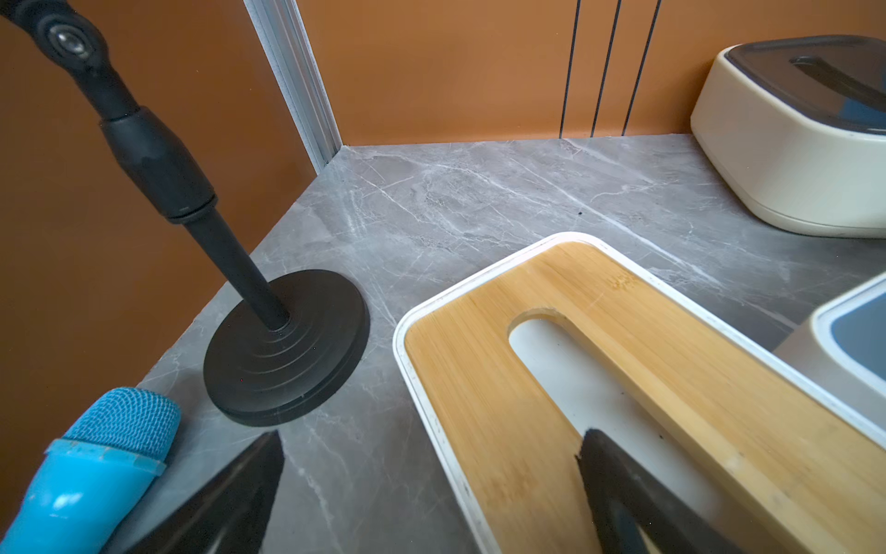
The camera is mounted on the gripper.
[INFO] camera range to the blue microphone: 14.7 cm
[INFO] sideways offset of the blue microphone from fingertips: left: 15.8 cm
[INFO] Aim at the blue microphone image vertical direction: down
